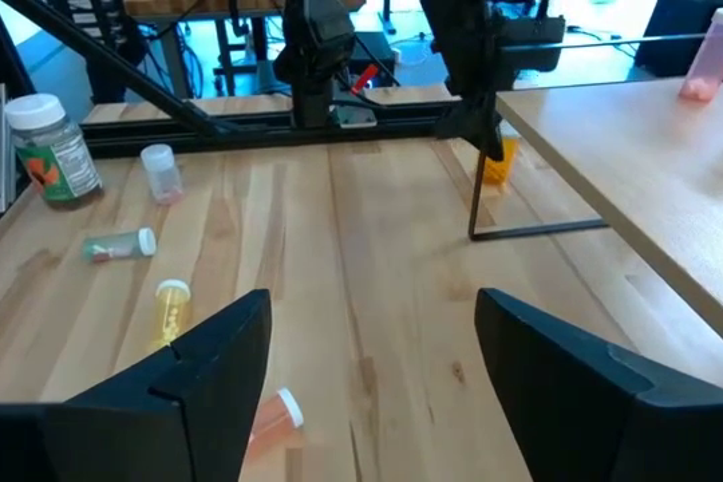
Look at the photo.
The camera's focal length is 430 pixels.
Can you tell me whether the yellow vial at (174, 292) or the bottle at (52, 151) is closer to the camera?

the yellow vial

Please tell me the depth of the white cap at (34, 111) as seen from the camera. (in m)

0.423 m

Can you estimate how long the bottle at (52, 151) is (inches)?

4.8 in

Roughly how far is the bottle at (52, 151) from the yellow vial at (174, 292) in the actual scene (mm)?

223 mm

